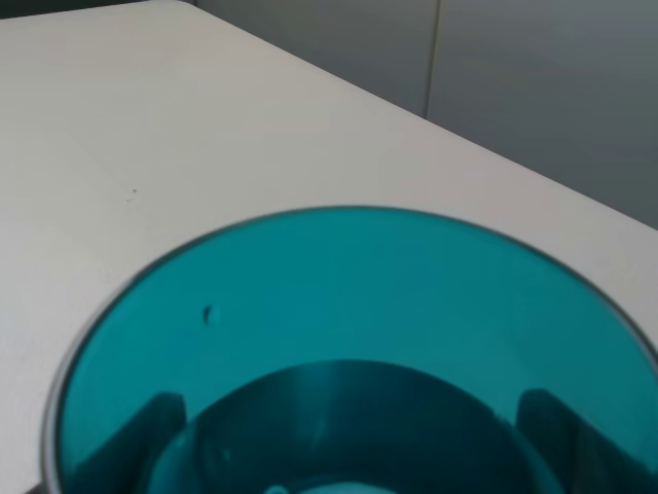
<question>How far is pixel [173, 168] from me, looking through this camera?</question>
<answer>I'd say 0.291 m.</answer>
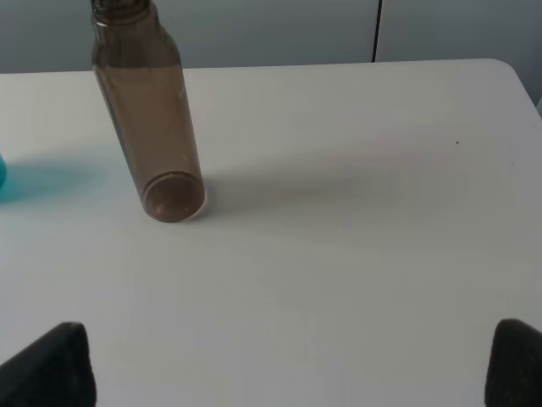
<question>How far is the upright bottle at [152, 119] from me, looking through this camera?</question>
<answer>I'd say 0.386 m.</answer>
